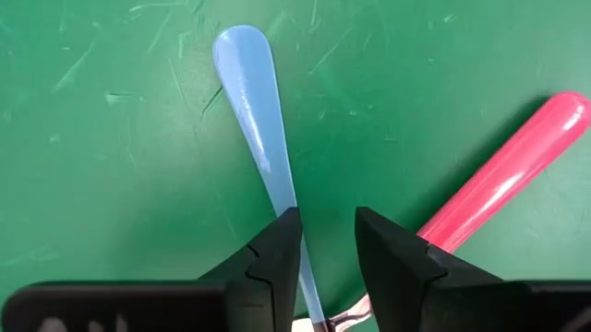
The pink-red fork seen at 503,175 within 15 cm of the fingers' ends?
yes
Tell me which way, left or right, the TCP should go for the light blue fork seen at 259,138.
left
